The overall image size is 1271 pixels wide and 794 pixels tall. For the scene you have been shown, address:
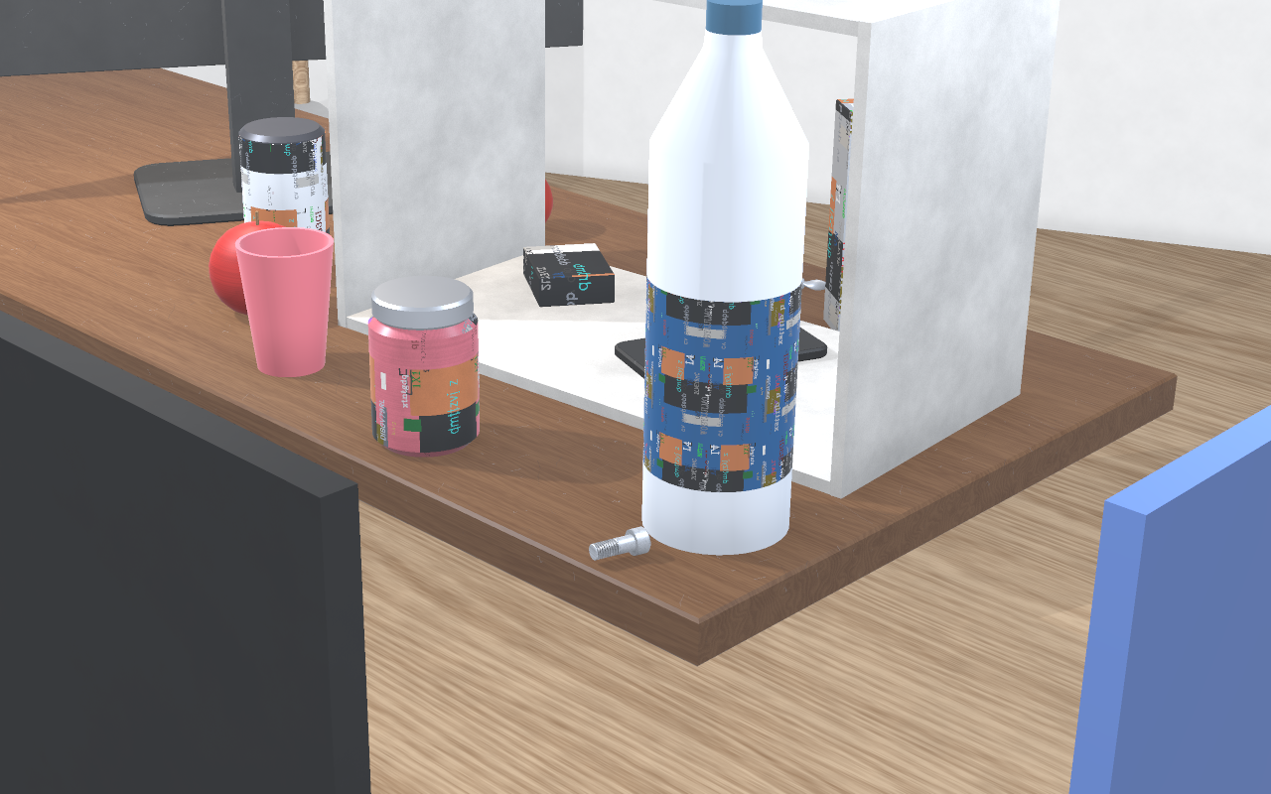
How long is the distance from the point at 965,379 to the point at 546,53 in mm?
2901

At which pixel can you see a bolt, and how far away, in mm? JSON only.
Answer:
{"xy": [623, 545], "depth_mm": 1108}

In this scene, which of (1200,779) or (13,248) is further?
(13,248)

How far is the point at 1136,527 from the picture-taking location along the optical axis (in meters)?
0.825

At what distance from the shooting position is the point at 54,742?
3.475ft

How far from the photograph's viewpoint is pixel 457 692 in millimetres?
2215

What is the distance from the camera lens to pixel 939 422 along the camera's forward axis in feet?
4.162

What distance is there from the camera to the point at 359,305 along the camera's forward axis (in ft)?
4.773

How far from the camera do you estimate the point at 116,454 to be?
922 millimetres

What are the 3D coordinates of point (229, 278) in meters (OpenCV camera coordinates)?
(-0.298, -0.087, 1.431)

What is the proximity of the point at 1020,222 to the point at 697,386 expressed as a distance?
31.7 centimetres

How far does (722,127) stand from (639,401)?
1.028 feet

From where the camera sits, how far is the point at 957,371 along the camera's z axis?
1.270 m

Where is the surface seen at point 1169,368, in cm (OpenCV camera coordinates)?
(87.1, -4.6, 317.5)

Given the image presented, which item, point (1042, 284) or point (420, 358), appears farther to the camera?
point (1042, 284)

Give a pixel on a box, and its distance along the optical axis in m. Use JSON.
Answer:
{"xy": [568, 275], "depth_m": 1.470}

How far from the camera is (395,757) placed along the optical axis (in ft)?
6.858

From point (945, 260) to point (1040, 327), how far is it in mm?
2185

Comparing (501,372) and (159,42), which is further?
(159,42)
